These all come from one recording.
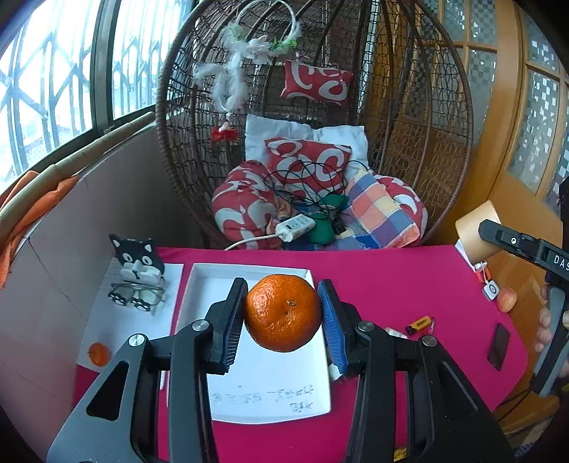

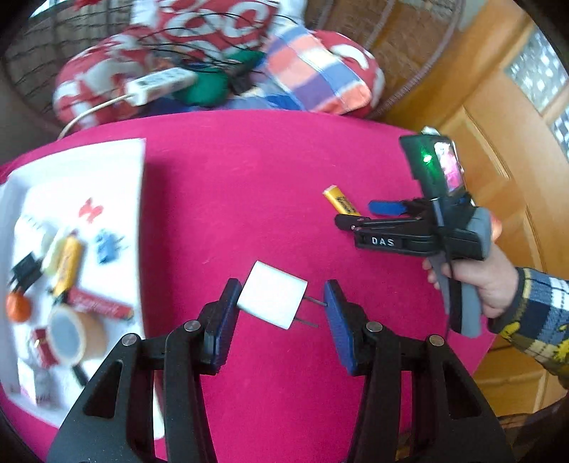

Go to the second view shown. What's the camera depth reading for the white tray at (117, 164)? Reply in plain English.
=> The z-distance from the camera to the white tray at (117, 164) is 8.5 in.
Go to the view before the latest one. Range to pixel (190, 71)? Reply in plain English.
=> Along the camera's viewing axis, pixel (190, 71) is 18.0 in out.
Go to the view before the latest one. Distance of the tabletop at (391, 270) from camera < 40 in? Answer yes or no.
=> yes
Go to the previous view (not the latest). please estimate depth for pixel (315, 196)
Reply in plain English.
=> Pixel (315, 196) has a depth from the camera of 34.7 in.
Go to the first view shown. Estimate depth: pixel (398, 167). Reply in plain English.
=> The image puts pixel (398, 167) at a depth of 33.5 in.
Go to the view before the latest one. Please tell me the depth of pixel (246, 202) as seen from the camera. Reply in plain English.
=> The distance between the lens and pixel (246, 202) is 22.3 in.
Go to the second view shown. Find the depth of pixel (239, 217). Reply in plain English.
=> The range from the camera to pixel (239, 217) is 9.7 in.
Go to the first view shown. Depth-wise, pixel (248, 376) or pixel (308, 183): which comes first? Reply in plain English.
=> The nearer to the camera, of pixel (248, 376) and pixel (308, 183), is pixel (248, 376).
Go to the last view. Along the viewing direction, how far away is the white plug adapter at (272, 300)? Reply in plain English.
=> The distance from the camera to the white plug adapter at (272, 300) is 3.9 in.
